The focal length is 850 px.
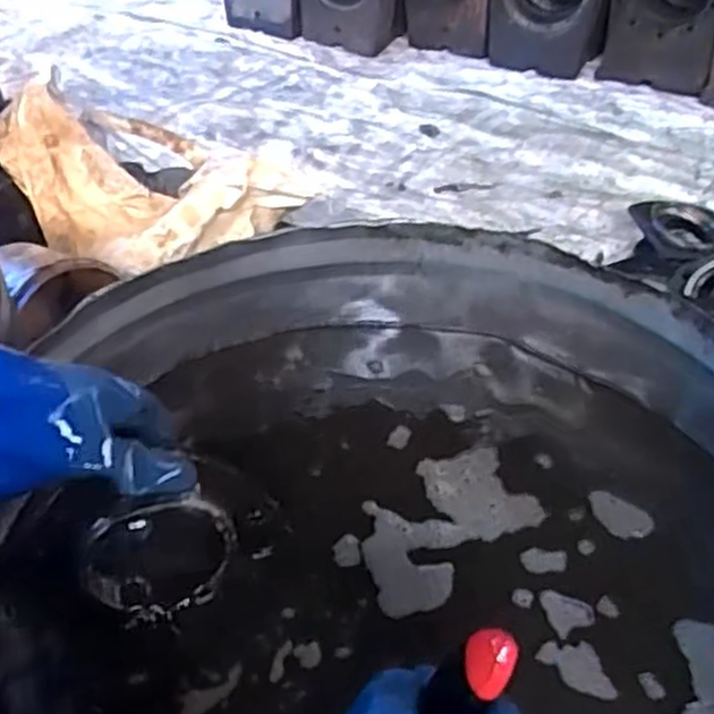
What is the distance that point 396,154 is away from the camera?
1389 millimetres

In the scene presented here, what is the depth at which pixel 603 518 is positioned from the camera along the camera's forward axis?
594 millimetres

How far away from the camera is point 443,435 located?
0.645m

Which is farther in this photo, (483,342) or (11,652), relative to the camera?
(483,342)

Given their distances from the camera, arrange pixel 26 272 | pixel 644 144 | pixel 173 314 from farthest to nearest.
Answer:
1. pixel 644 144
2. pixel 26 272
3. pixel 173 314

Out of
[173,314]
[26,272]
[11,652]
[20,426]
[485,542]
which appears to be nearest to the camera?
[20,426]

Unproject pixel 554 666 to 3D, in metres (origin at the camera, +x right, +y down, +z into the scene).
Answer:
(0.117, 0.184, 0.516)

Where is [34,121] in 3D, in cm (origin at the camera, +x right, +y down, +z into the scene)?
(-40.4, -29.5, 103.2)

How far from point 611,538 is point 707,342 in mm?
152

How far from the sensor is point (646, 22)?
4.745 ft

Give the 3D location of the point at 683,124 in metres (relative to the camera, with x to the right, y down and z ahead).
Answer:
(0.539, -0.385, 1.416)

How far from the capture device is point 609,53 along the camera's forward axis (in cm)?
149.5

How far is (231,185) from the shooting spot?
3.405 feet

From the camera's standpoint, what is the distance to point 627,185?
4.388 ft

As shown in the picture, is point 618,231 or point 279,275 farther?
point 618,231

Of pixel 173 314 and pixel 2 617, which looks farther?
pixel 173 314

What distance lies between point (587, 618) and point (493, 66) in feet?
4.082

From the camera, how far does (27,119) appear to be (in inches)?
40.75

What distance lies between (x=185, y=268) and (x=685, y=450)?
1.308ft

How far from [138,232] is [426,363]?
483mm

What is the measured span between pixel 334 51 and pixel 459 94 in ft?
0.892

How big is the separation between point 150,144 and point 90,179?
17.8 centimetres

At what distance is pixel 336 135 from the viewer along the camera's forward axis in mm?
1431
